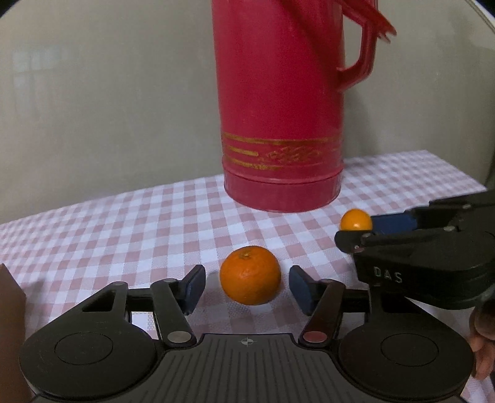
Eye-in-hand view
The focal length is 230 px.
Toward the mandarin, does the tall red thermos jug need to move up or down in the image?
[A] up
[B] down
[B]
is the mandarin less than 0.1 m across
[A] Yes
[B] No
[A]
